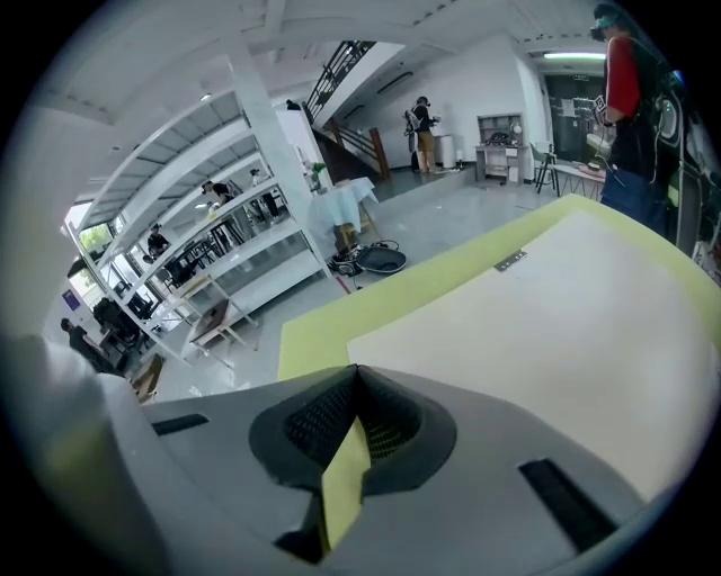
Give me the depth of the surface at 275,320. ~1.55 metres.
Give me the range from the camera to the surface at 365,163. ~4.49 metres.
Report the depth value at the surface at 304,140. ~3.06 metres.
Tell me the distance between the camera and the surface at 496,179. ~2.77 metres.
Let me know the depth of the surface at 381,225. ~2.40 metres.
